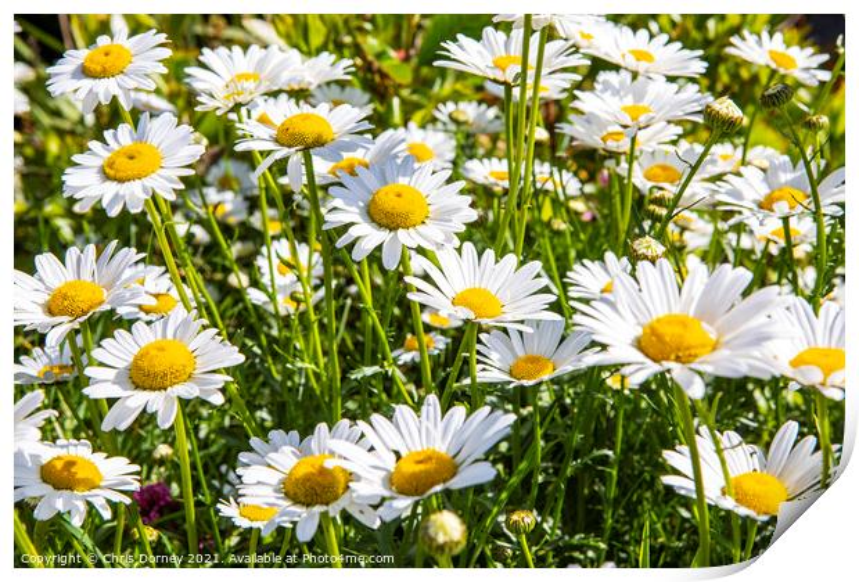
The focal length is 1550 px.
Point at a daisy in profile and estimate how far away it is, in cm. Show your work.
Position in the image: (686, 326)
Edge pixels: (572, 320), (789, 331)
Apparent size = √((789 - 572)² + (331 - 320)²) = 217 px
Real size ≈ 5.6 cm
Distance = focal length × real size / apparent size = 1550 × 5.6 / 217 = 40.0 cm
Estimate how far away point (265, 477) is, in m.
0.433
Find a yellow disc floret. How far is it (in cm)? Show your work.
Position in the image: (675, 338)
Edge pixels: (639, 338), (715, 340)
Apparent size = √((715 - 639)² + (340 - 338)²) = 76 px
Real size ≈ 2.0 cm
Distance = focal length × real size / apparent size = 1550 × 2.0 / 76 = 40.8 cm
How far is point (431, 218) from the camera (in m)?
0.467
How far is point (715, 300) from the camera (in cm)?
41.3
